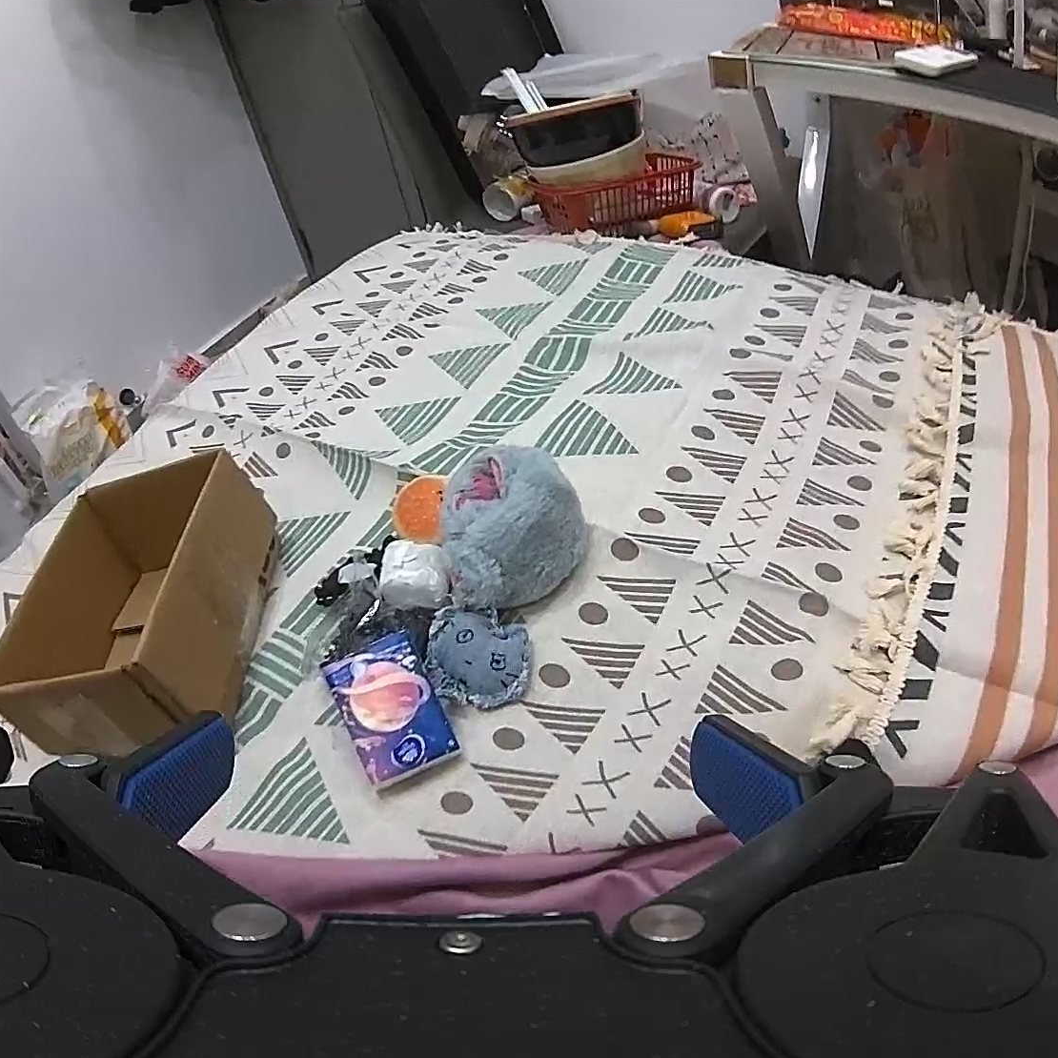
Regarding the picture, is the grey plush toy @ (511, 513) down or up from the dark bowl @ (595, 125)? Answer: down
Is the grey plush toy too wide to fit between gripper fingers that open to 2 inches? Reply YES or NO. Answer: YES
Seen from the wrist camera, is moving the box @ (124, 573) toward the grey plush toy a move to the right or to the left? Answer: right
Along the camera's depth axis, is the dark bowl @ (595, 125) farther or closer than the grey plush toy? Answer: farther
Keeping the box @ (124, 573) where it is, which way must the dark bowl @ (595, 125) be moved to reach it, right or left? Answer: left
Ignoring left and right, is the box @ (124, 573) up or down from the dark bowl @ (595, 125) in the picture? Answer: down
